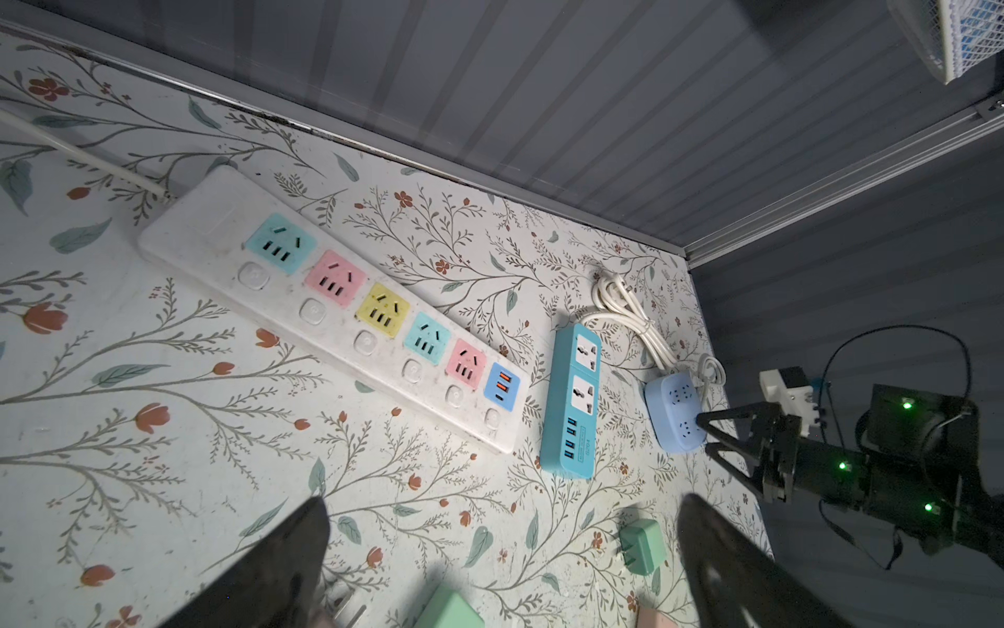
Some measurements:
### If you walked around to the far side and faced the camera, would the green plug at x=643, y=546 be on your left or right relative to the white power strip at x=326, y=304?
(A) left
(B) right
(A)

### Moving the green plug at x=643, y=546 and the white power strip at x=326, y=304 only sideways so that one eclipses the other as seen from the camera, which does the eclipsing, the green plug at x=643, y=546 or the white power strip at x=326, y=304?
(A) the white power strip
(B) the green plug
(A)

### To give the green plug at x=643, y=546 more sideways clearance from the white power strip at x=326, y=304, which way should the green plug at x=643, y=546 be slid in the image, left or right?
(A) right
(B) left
(A)

